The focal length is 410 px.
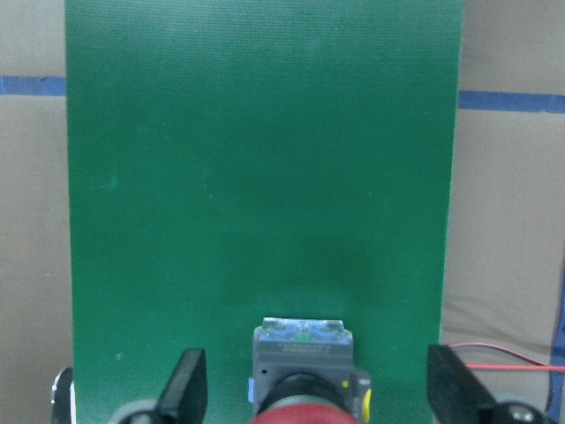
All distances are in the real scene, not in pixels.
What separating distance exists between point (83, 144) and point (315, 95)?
0.299ft

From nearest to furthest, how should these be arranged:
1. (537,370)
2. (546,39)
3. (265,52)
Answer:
(265,52) → (546,39) → (537,370)

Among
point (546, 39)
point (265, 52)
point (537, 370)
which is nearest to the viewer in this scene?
point (265, 52)

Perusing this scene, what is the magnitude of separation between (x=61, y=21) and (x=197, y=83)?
0.125 m

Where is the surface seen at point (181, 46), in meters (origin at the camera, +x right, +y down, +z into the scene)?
(-0.039, -0.062, 0.154)

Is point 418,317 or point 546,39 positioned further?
point 546,39

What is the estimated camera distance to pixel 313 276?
0.163 meters

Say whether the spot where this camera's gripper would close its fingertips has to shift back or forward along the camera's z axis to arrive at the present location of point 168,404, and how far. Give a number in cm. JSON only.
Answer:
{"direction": "back", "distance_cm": 4.7}

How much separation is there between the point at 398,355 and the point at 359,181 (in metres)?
0.072

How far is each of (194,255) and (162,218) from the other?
19 mm

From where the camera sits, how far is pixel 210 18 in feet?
0.503

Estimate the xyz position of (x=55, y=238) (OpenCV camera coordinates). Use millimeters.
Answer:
(-133, 16, 237)

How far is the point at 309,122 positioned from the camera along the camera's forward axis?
15.7 cm

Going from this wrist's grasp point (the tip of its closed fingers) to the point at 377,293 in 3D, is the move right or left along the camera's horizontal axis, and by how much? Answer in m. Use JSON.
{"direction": "right", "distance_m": 0.025}

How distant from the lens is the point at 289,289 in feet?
0.538

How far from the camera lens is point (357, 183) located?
15.9 cm

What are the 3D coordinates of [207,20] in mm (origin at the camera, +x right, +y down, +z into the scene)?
(-29, -72, 154)

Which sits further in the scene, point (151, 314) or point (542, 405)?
point (542, 405)

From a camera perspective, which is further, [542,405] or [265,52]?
[542,405]

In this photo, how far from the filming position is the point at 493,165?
229 mm

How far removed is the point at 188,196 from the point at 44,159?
4.89 inches

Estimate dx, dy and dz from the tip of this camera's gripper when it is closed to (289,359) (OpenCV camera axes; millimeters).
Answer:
(-10, -3, -7)

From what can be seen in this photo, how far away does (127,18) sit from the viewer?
0.153 metres

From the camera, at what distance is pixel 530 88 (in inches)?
8.81

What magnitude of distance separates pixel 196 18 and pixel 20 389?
0.789 ft

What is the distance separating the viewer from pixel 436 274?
160 millimetres

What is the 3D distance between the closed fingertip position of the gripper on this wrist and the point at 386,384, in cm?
3.3
